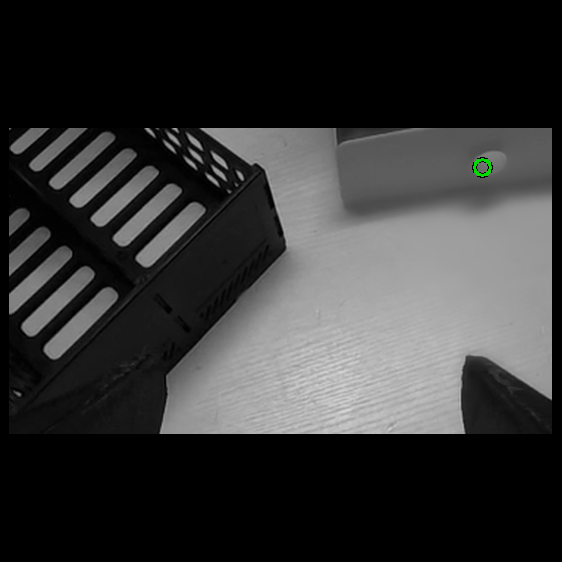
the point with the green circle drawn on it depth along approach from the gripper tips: 0.206 m
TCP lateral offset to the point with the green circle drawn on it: Right by 0.096 m
